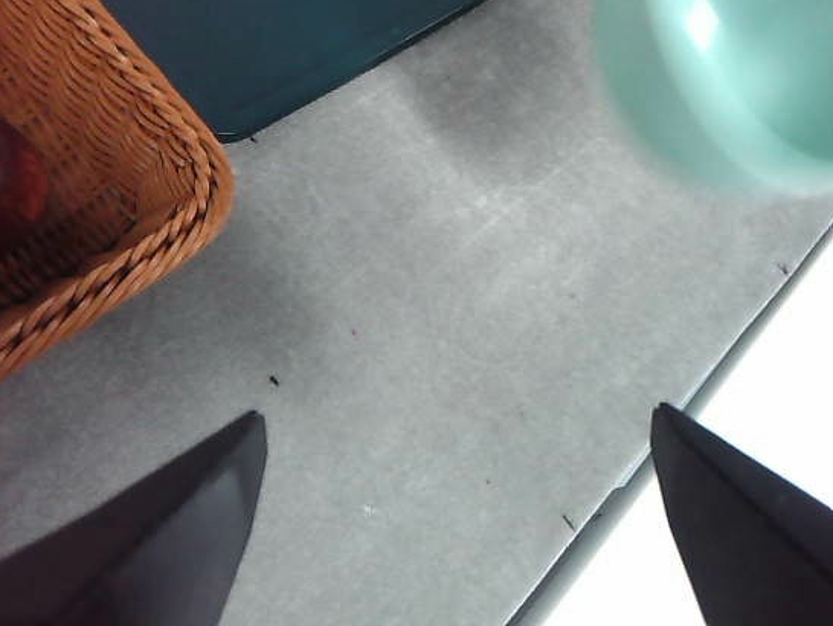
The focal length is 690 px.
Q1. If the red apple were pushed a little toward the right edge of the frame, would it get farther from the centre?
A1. No

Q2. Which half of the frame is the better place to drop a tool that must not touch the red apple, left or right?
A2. Right

